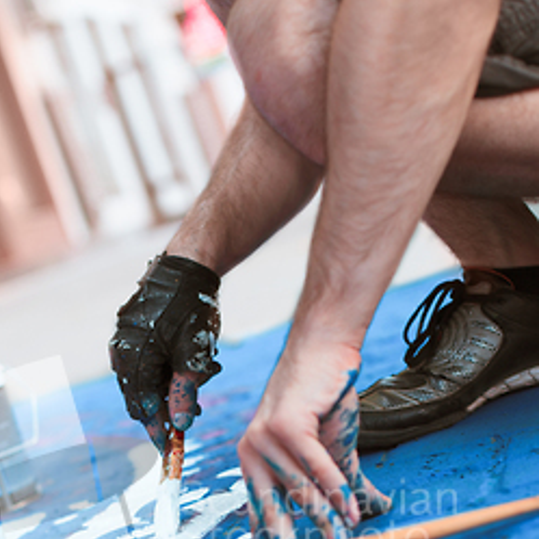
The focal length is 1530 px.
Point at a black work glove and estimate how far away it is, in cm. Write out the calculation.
Position in the image: (167, 345)
Opposite edges: (156, 447), (180, 256)
Size in pixels = sqrt((180 - 156)**2 + (447 - 256)**2) = 193 px
Real size ~ 16.1 cm
Distance from the camera = focal length * real size / size in pixels = 1530 * 16.1 / 193 = 127.6 cm
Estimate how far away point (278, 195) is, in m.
1.34
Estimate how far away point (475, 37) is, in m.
1.09
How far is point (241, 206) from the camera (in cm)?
134.9
